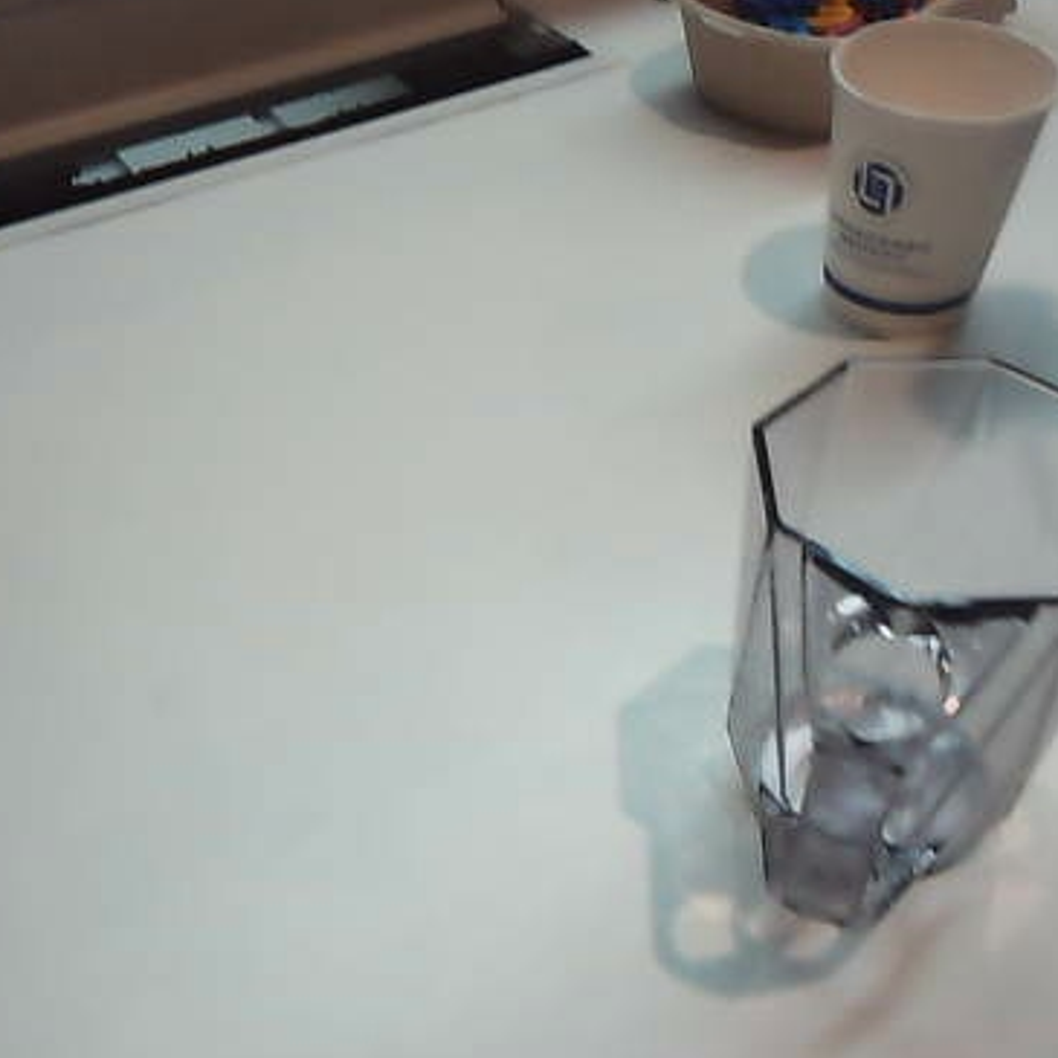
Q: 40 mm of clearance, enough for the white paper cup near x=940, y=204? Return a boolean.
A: false
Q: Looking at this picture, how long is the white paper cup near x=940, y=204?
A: approximately 99 mm
